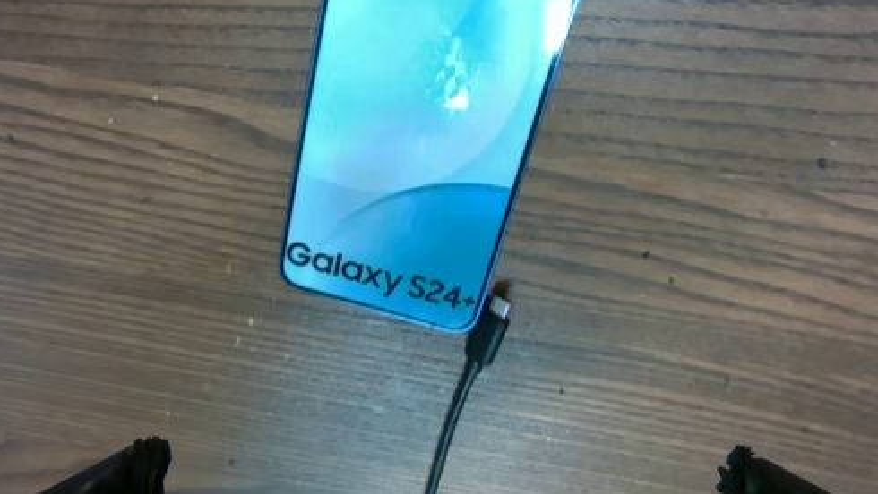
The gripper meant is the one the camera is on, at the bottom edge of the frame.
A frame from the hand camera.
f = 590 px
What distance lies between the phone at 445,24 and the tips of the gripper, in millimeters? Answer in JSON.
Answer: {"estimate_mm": 138}
